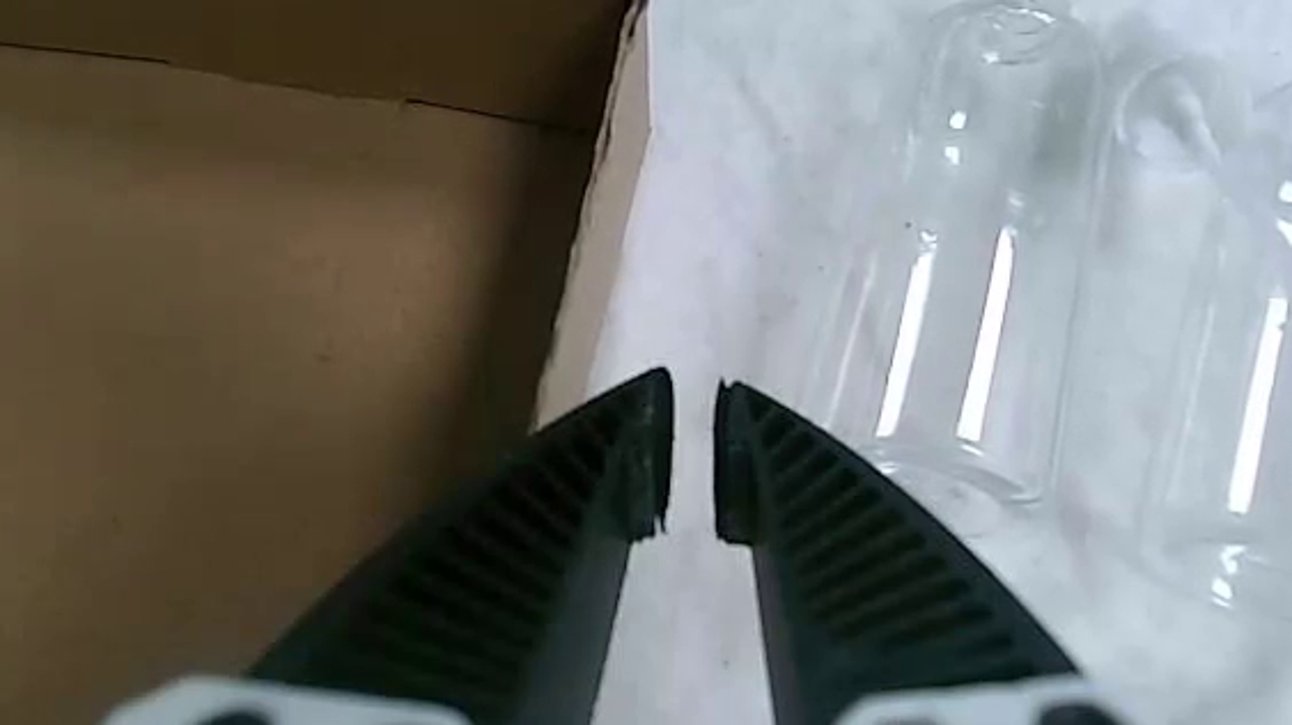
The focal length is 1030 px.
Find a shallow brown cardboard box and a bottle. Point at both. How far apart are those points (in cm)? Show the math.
Shallow brown cardboard box: at (299, 129), depth ≈ 21.4 cm
Bottle: at (937, 372), depth ≈ 19.6 cm
Offset across the image ≈ 13.7 cm
Depth offset = 21.4 - 19.6 = 1.8 cm
Total distance = √(offset across the image² + depth offset²) = √(13.7² + 1.8²) = 13.8 cm
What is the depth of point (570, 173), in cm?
21.2
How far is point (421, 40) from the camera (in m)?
0.20
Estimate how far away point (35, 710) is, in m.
0.16
